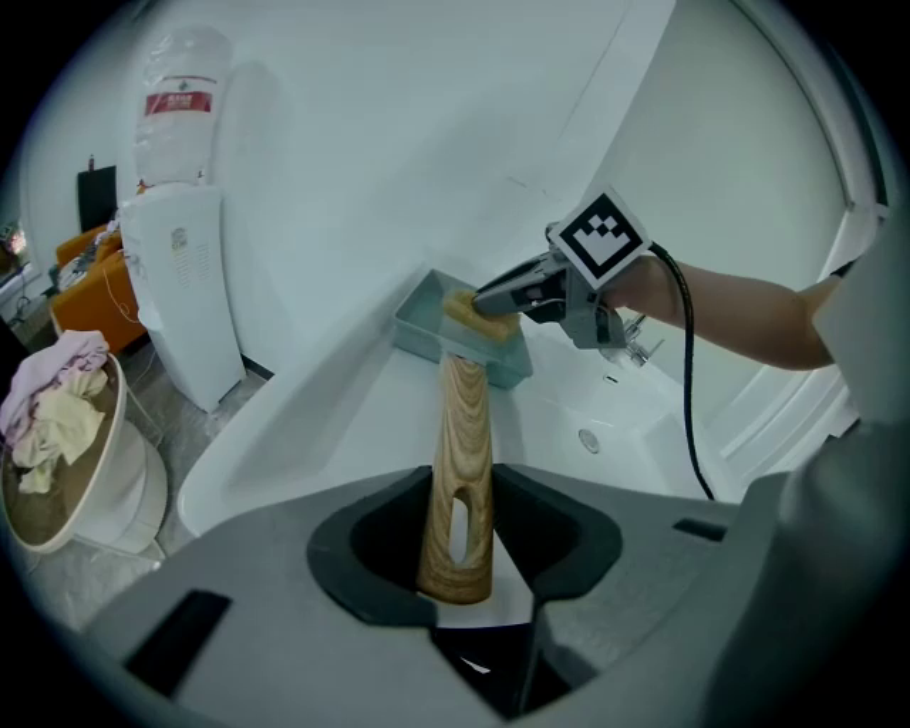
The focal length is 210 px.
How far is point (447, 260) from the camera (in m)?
0.456
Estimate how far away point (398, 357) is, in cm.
22.7
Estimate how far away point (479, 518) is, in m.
0.084
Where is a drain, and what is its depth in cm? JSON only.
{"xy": [586, 435], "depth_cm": 45.8}
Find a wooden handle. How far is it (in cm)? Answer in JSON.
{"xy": [462, 464], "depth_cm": 10.1}
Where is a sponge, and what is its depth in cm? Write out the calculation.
Pixel: (501, 330)
Edges: (444, 297), (516, 332)
Apparent size = √((516 − 444)² + (332 − 297)²) = 80 px
Real size ≈ 10.1 cm
Distance = focal length × real size / apparent size = 210 × 10.1 / 80 = 26.5 cm
